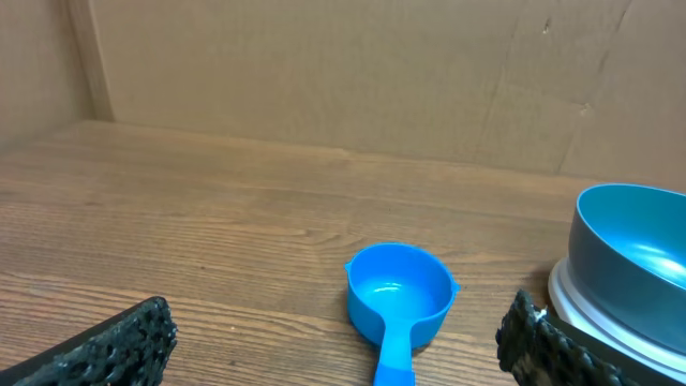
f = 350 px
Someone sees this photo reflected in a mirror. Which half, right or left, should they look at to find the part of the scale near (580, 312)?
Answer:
left
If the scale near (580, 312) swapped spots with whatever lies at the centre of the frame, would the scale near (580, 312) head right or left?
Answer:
left
